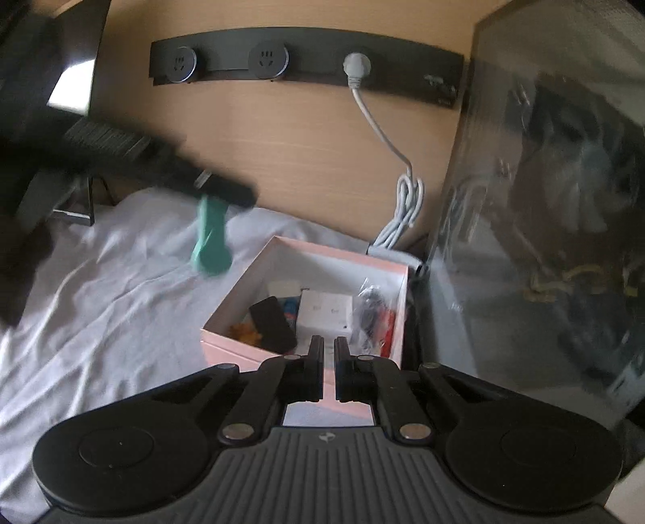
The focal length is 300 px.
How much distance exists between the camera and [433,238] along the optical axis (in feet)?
1.24

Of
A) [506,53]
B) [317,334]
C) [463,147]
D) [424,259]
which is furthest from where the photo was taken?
[424,259]

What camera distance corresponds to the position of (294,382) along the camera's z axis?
8.8 cm

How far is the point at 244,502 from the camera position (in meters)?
0.04

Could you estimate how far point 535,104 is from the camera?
0.15 metres

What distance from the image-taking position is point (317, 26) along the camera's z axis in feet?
1.04

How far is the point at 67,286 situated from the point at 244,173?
35.1 centimetres

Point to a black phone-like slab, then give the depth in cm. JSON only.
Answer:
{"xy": [272, 325], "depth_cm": 34.8}

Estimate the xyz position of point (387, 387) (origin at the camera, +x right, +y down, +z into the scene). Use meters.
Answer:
(0.017, 0.032, 0.075)

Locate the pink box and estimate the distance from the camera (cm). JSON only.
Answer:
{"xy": [323, 252], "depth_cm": 41.1}

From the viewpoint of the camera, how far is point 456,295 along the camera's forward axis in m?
0.28

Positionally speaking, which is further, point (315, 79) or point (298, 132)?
point (298, 132)

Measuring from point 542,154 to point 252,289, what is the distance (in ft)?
1.11

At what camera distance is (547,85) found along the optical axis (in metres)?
0.13

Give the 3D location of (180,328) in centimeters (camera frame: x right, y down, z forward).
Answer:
(-18.3, 7.6, 34.7)

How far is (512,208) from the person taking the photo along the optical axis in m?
0.19

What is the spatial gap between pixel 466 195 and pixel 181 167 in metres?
0.27

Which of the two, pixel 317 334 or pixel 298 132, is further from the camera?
pixel 298 132

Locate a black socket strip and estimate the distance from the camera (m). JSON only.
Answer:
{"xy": [306, 57], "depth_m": 0.337}

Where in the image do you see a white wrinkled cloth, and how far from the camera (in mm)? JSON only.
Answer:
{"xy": [101, 306], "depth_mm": 346}

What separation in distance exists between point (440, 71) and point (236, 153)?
1.079 ft

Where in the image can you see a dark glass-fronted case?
[544,210]
